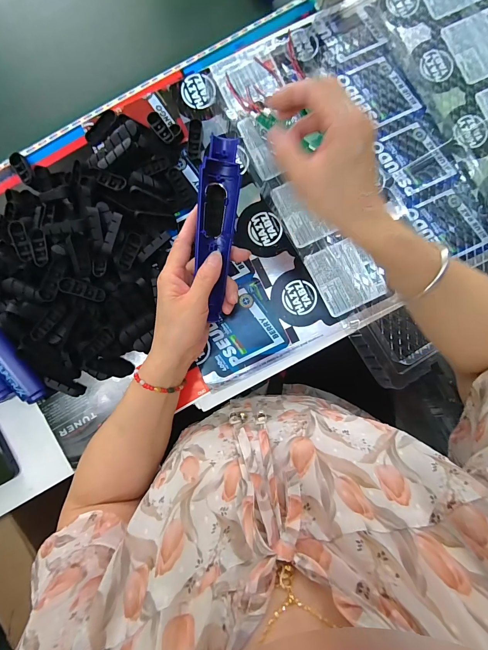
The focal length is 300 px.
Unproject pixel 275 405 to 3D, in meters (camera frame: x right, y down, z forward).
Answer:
(0.036, 0.091, 0.341)

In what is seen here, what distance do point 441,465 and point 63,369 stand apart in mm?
382

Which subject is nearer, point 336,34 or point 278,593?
point 278,593

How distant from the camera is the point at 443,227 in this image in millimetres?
379

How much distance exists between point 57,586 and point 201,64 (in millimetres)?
562

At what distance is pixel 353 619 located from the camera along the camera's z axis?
0.14 m

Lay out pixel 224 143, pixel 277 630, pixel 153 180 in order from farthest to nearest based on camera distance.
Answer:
pixel 153 180
pixel 224 143
pixel 277 630

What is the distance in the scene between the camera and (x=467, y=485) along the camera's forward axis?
0.20 m

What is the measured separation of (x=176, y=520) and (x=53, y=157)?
421mm

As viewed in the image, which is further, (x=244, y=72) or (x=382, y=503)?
(x=244, y=72)

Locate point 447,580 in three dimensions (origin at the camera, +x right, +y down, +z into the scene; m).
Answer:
(0.112, 0.140, 0.165)

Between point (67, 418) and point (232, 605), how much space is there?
0.31 metres

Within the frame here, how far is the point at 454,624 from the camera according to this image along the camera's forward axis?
0.15m

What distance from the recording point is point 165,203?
36.4 centimetres

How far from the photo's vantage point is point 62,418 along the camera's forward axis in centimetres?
37.5

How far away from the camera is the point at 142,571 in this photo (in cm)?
21.6

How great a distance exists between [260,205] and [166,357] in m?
0.23

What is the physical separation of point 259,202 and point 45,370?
32.9 centimetres

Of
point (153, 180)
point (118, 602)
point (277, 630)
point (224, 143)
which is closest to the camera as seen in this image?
point (277, 630)

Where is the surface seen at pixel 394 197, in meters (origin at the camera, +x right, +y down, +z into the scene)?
(0.189, -0.160, 0.378)

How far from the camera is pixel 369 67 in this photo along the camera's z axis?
1.264ft

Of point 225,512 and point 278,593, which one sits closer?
point 278,593

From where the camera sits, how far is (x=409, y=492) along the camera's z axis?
21.2 cm
